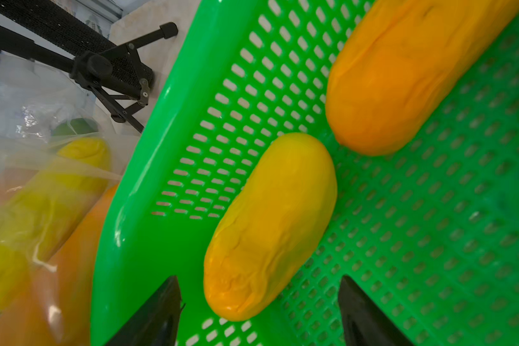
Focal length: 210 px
To push the basket near (452, 232) off the nearer of the photo's left and right edges, which side of it do I poke, left or right? -> left
If the goal is to get the basket near (452, 232) farther from the photo's vertical midline, should I tap its left or right side? -> left
